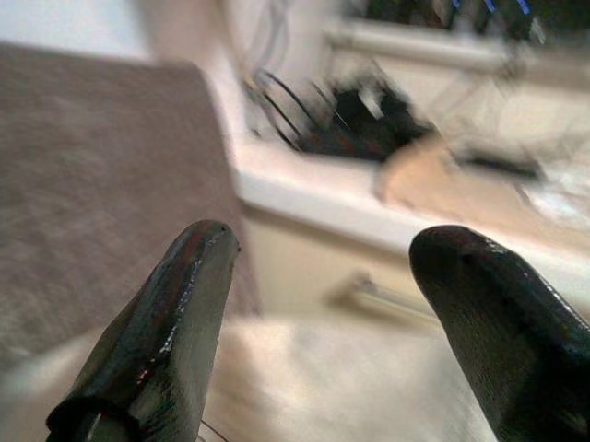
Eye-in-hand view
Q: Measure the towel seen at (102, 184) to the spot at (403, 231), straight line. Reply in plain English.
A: The distance is about 268 mm.
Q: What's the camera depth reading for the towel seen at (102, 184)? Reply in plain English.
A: The depth is 261 mm.
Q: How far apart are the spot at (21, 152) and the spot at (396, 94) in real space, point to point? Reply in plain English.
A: Somewhere around 689 mm.
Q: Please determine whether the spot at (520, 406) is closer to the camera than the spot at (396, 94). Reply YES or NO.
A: YES
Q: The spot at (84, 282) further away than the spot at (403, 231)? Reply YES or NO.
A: NO
